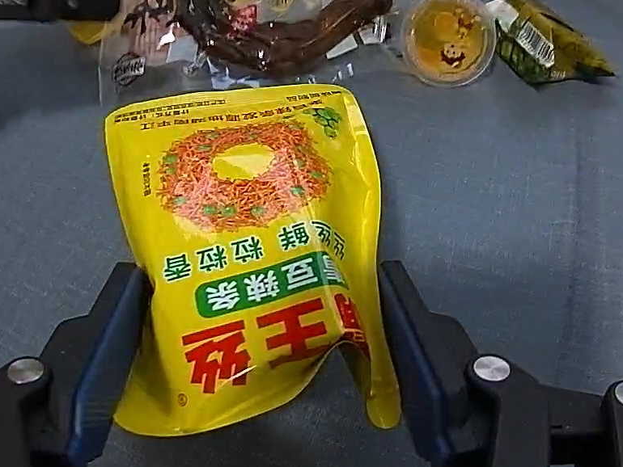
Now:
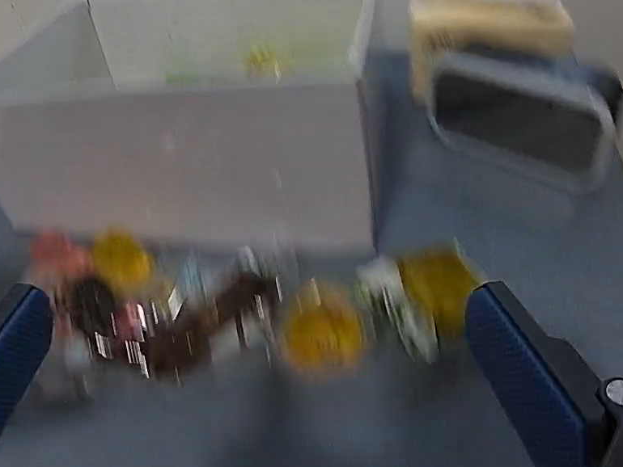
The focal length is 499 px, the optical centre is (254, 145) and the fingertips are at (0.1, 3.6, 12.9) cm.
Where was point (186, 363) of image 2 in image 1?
[302, 58]
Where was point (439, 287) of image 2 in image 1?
[553, 24]
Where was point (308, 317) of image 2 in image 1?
[434, 12]
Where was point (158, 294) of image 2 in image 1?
out of view
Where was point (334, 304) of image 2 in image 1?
[460, 5]
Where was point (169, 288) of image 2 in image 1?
out of view
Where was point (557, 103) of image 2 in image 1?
out of view
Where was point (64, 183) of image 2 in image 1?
out of view
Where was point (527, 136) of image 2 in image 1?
out of view
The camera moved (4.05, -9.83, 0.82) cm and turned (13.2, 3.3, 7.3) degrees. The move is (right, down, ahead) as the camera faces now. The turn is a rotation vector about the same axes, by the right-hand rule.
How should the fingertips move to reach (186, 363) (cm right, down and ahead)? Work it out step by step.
Same point in image 1: (302, 58)
Lens distortion: too large to triangulate
Estimated depth ≈ 23.3 cm
Right of the camera ≈ -3.4 cm
Down from the camera ≈ 11.0 cm
Offset = (right, down, depth) − fingertips = (-3.4, 11.0, 23.3) − (0.1, 3.6, 12.9) = (-3.5, 7.4, 10.4) cm
Would the fingertips close on that exact spot? no
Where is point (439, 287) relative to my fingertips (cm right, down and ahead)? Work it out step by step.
Same point in image 1: (553, 24)
Lens distortion: too large to triangulate
Estimated depth ≈ 22.3 cm
Right of the camera ≈ 9.0 cm
Down from the camera ≈ 6.9 cm
Offset = (right, down, depth) − fingertips = (9.0, 6.9, 22.3) − (0.1, 3.6, 12.9) = (8.9, 3.3, 9.4) cm
Would the fingertips close on that exact spot? no
